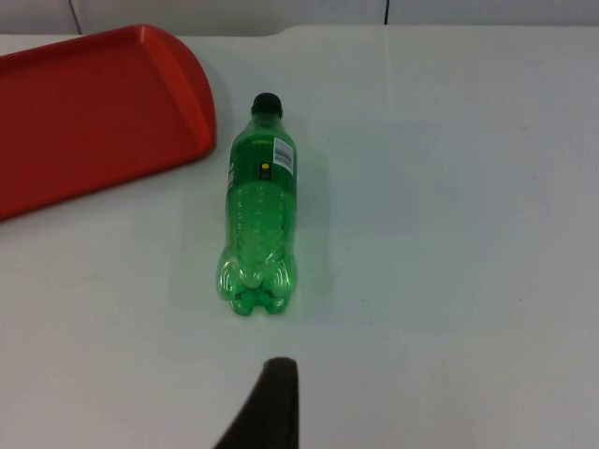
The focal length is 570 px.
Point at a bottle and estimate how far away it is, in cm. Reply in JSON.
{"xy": [256, 266], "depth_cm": 42.6}
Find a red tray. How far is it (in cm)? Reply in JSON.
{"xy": [109, 108], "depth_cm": 62.2}
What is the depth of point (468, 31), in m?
0.718
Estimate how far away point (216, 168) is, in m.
0.566
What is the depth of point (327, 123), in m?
0.609
